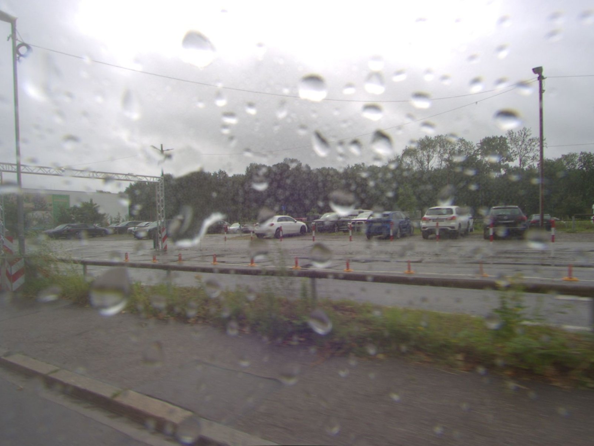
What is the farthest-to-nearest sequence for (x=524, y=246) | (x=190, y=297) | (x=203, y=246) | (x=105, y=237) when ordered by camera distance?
(x=105, y=237) > (x=203, y=246) > (x=524, y=246) > (x=190, y=297)

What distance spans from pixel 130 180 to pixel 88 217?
1611 inches

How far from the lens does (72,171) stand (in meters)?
14.4

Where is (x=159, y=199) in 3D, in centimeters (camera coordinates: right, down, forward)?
(-686, -111, 1803)

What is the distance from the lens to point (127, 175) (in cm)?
1620

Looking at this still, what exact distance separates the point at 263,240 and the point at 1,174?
13.2 meters

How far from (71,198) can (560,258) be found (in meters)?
78.6

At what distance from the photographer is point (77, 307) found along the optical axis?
22.1 feet

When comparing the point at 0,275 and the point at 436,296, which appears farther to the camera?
the point at 0,275

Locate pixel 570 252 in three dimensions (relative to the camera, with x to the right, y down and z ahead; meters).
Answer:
(8.42, 0.89, 11.33)

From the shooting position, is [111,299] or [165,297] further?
[111,299]

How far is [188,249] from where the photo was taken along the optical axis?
17.9 m

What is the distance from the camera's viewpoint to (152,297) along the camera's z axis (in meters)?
6.13

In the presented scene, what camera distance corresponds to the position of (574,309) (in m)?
5.15

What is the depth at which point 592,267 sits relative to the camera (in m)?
8.80

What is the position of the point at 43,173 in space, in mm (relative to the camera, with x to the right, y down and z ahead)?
(-9247, -1747, 13205)

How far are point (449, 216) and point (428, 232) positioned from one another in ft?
4.06

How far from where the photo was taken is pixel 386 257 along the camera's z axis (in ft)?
39.7

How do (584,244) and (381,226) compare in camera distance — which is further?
(381,226)

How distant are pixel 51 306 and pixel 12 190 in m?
69.8

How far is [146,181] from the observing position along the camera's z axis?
17.0m

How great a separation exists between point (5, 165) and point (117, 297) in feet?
30.9

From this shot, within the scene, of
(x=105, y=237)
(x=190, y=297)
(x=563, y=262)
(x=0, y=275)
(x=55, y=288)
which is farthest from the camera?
(x=105, y=237)
